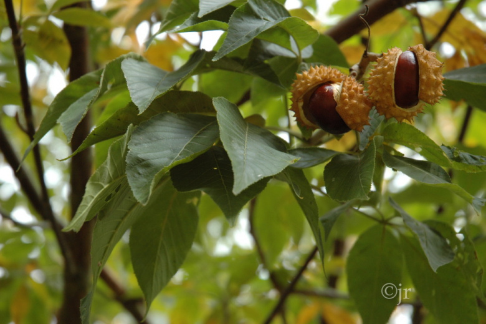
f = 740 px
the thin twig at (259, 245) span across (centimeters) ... 0.6
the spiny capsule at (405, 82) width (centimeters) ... 4.8
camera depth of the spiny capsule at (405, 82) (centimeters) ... 45.8
